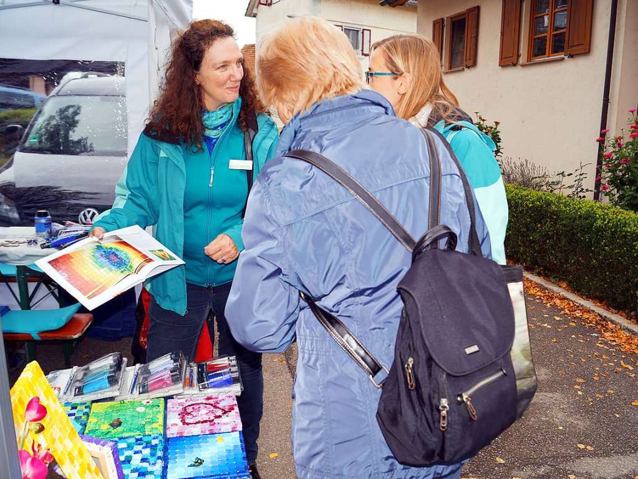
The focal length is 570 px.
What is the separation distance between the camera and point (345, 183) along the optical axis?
50.9 inches

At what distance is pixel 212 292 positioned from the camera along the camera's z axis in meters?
2.45

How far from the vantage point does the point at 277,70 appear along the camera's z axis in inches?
56.7

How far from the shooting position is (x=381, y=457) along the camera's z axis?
1379mm

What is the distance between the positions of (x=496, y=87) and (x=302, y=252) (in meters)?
10.5

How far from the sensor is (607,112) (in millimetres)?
8127

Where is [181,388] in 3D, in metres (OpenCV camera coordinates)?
(-0.50, 0.53, 2.04)

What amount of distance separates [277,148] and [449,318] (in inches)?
23.4

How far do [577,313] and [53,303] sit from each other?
4949 mm

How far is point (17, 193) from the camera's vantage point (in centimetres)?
429

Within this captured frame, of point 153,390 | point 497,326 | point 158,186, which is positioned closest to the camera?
point 497,326

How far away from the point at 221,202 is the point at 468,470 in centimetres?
207

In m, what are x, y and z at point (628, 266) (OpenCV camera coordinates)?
(2.81, 0.24, 5.16)

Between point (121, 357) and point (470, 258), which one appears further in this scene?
point (121, 357)

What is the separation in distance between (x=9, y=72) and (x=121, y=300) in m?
1.93

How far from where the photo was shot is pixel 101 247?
2.19 meters

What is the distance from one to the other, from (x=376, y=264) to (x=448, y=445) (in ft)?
1.40

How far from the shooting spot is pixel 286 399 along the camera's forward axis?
3.97 meters

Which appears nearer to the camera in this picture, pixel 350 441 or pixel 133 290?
pixel 350 441

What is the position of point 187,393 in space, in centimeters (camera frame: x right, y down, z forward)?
(-48, 56, 206)

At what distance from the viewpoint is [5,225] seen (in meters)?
4.33

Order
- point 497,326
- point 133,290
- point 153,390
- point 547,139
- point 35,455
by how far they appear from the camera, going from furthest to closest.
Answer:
point 547,139
point 133,290
point 153,390
point 497,326
point 35,455

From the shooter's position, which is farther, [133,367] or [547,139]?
[547,139]
